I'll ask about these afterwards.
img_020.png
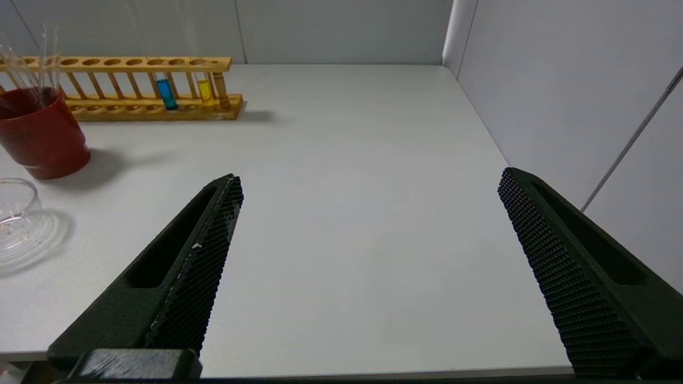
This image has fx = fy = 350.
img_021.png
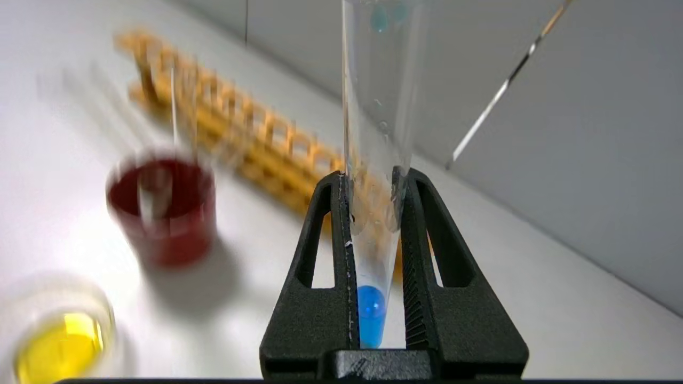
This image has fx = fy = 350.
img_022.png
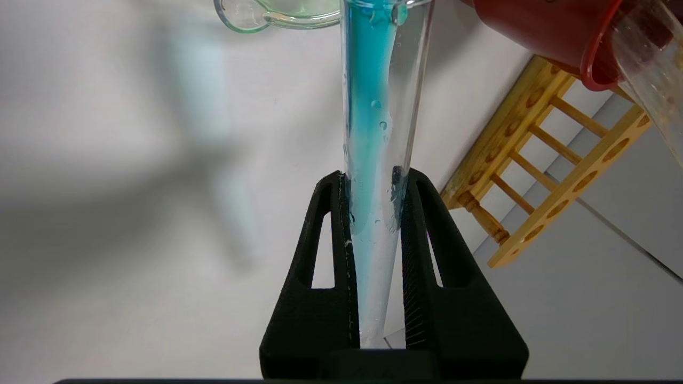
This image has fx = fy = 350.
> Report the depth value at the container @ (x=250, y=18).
107 millimeters
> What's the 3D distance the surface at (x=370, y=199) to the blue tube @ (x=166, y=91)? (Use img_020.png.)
352 millimeters
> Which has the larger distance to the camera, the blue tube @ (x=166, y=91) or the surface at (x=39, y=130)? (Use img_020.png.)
the blue tube @ (x=166, y=91)
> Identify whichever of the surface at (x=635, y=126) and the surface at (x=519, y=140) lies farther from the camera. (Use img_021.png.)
the surface at (x=519, y=140)
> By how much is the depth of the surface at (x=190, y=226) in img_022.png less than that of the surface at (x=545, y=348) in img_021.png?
181 millimeters
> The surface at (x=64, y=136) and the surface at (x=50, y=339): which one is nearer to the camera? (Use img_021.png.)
the surface at (x=50, y=339)
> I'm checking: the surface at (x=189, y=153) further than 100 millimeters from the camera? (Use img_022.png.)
yes
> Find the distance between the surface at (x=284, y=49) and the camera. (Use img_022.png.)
161 millimeters
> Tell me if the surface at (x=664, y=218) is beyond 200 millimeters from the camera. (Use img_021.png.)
yes
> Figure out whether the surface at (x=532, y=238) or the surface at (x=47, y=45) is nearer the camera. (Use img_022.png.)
the surface at (x=47, y=45)
